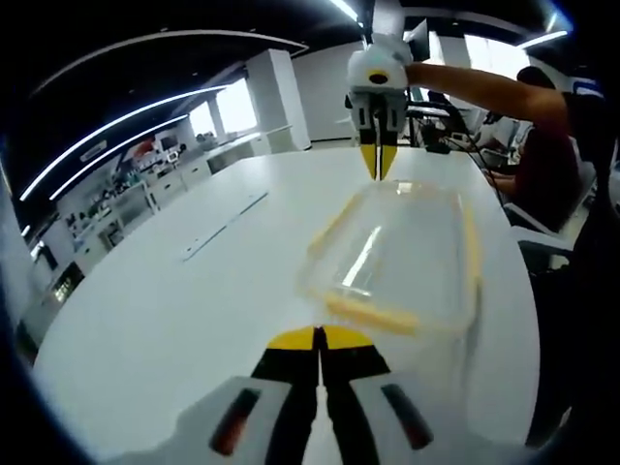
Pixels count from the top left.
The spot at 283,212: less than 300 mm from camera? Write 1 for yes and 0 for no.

0

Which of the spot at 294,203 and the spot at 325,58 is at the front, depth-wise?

spot at 294,203

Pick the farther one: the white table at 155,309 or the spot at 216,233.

spot at 216,233

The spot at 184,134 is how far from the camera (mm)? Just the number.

5222

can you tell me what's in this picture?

a fisheye view of two yellow-tipped grippers over a white table with a clear, yellow-edged container and a thin ruler-like strip on it, in a room with people at the side.

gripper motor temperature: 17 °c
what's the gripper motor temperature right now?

the gripper motor is at 17 °c.

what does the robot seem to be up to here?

handling something on a table

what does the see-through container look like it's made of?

clear plastic

